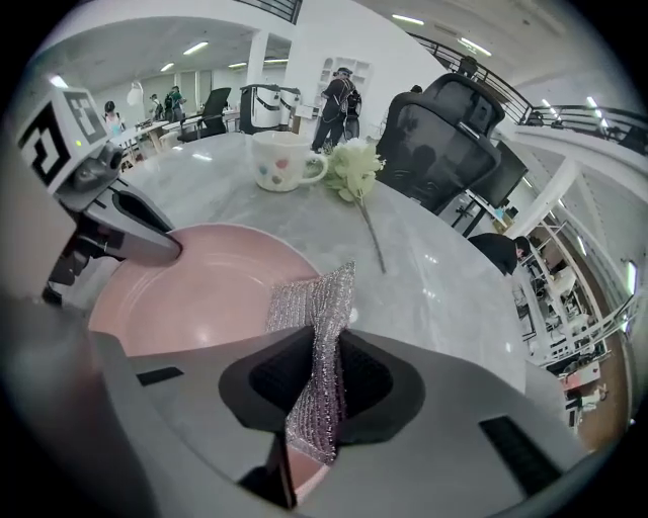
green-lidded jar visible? no
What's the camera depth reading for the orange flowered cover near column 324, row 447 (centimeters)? not visible
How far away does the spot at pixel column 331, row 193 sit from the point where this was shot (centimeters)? 29.8
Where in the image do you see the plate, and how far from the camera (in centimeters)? column 192, row 293, 12.5 cm
